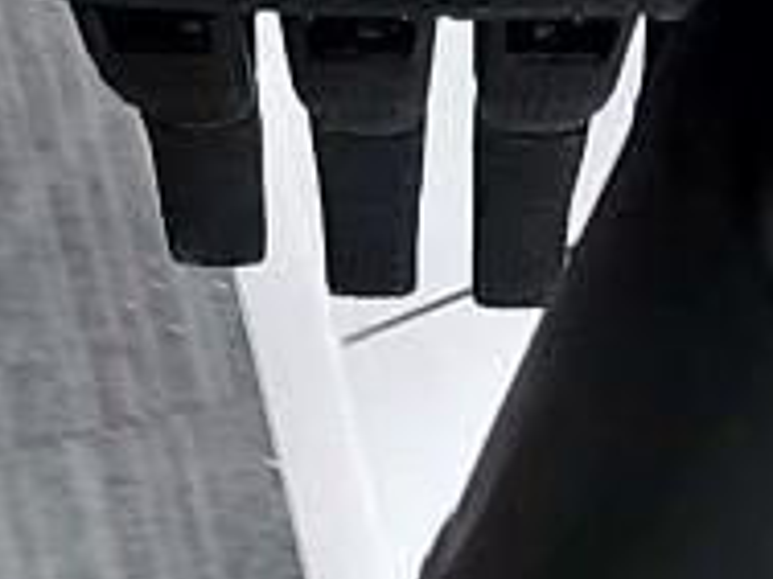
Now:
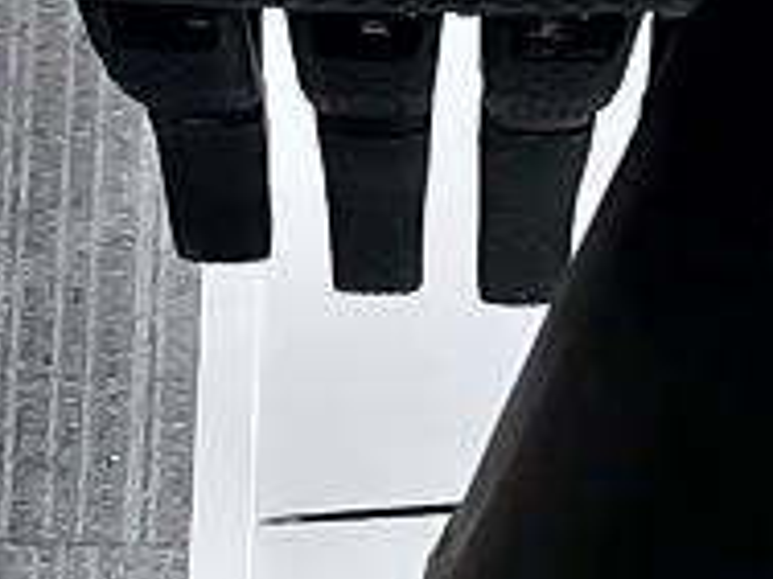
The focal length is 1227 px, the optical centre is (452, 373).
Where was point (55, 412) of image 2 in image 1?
[109, 299]
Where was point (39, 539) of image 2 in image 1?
[129, 419]
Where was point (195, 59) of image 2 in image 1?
on the gripper
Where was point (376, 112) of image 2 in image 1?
on the gripper
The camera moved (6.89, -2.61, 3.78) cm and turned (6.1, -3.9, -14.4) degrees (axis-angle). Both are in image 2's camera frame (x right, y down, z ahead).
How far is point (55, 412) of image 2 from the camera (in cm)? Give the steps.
Same point in image 1: (109, 299)
Lens distortion: small
Corrected for the turn = (109, 299) rotated by (-6.1, 3.9, 14.4) degrees = (210, 358)
Shift in x = 210 - 55 = 155 px
Pixels from centre = 210 - 452 = -242 px
Depth = (focal length * move right - pixels from centre * move ahead) / shift = (1227 * 6.89 - (-242) * 3.78) / 155 = (8454.03 - (-914.76)) / 155 = 9368.79 / 155 = 60.4 cm
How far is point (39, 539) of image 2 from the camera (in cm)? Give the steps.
Same point in image 1: (129, 419)
Lens distortion: small
Corrected for the turn = (129, 419) rotated by (-6.1, 3.9, 14.4) degrees = (197, 477)
Shift in x = 197 - 39 = 158 px
Pixels from centre = 197 - 452 = -255 px
Depth = (focal length * move right - pixels from centre * move ahead) / shift = (1227 * 6.89 - (-255) * 3.78) / 158 = (8454.03 - (-963.9)) / 158 = 9417.93 / 158 = 59.6 cm
